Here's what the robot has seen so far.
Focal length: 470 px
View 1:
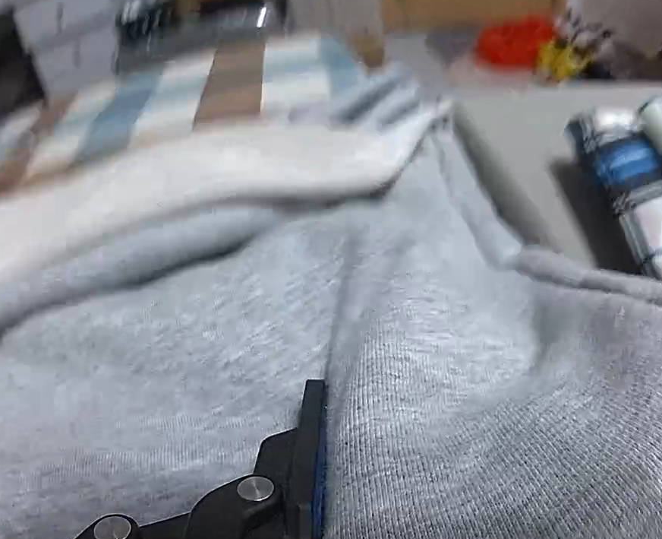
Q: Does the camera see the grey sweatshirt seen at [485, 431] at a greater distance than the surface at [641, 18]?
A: no
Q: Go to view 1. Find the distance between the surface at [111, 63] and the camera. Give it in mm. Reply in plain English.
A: I'd say 1202 mm.
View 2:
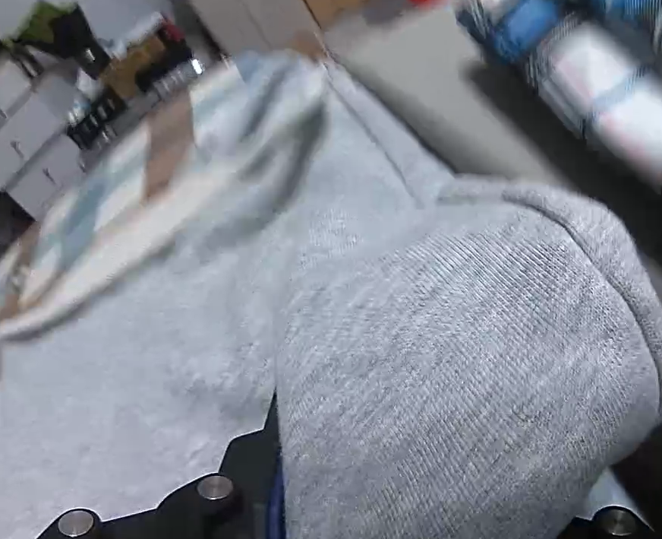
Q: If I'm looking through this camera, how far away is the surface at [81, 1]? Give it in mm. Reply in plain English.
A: Somewhere near 1245 mm.
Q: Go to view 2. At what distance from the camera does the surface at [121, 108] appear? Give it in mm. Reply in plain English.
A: Its depth is about 1022 mm.
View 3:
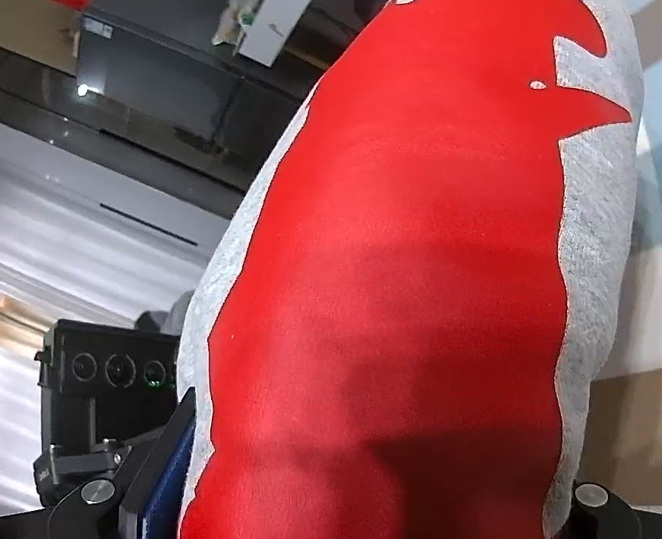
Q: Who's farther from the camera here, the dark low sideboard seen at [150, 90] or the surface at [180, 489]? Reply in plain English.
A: The more distant is the dark low sideboard seen at [150, 90].
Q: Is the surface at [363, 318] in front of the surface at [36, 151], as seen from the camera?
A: yes
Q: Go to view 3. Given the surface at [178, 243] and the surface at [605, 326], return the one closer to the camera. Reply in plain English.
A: The closer one is the surface at [605, 326].
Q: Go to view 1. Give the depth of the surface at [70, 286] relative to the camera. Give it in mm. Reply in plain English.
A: It's about 162 mm away.
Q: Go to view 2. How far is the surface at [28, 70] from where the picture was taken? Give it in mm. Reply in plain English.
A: The camera is 1077 mm from the surface at [28, 70].
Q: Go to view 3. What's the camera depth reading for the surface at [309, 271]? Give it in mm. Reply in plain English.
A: About 79 mm.
